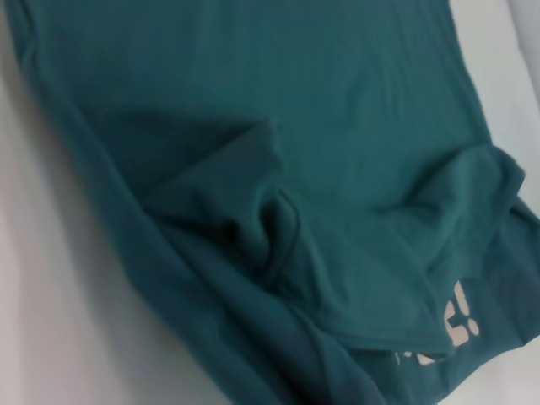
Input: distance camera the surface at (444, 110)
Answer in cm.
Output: Approximately 51.6 cm
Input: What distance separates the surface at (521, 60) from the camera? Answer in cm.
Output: Approximately 86.5 cm
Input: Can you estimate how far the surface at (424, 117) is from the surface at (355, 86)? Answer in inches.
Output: Approximately 4.5 in
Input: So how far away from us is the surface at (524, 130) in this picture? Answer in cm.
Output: Approximately 75.1 cm
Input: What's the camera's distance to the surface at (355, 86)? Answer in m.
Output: Approximately 0.394 m
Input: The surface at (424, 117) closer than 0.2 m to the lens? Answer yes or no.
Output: No
